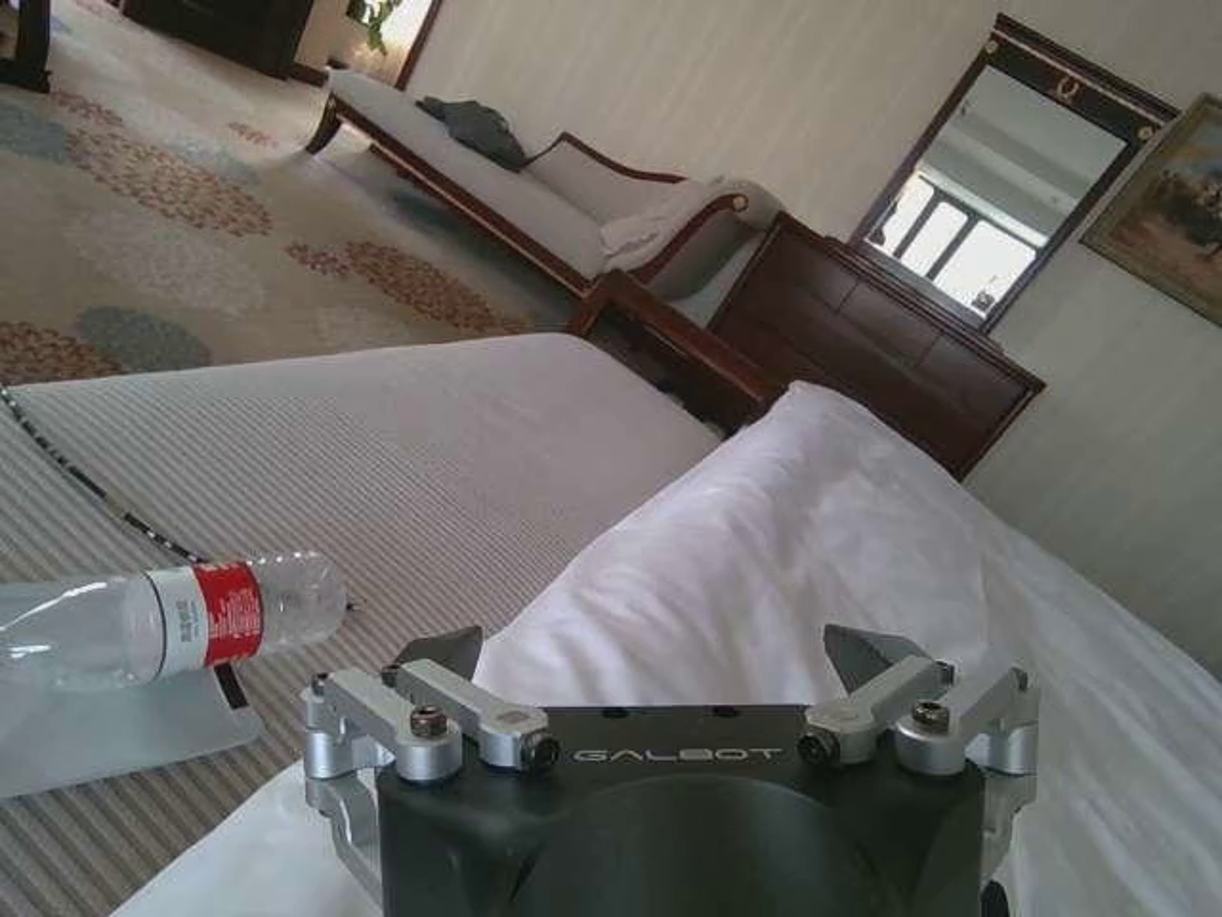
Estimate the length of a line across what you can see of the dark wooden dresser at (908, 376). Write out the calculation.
True size ≈ 113.9 cm
Opposite edges: (746, 269), (998, 435)
Size in the image = sqrt((998 - 746)^2 + (435 - 269)^2) = 302 px
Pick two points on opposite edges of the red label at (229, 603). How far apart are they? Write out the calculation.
True size ≈ 5.8 cm
Opposite edges: (224, 563), (236, 658)
Size in the image = sqrt((236 - 224)^2 + (658 - 563)^2) = 96 px
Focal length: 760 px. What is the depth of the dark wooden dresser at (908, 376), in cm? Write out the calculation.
Depth = focal length * true size / size in the image = 760 * 113.9 / 302 = 286.6 cm
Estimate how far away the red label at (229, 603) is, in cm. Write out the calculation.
Depth = focal length * true size / size in the image = 760 * 5.8 / 96 = 45.9 cm
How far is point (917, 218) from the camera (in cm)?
311.6
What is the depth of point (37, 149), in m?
1.927
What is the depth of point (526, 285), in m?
3.335
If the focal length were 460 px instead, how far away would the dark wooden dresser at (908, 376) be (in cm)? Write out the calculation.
Depth = focal length * true size / size in the image = 460 * 113.9 / 302 = 173.5 cm
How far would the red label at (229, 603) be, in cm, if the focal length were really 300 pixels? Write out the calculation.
Depth = focal length * true size / size in the image = 300 * 5.8 / 96 = 18.1 cm
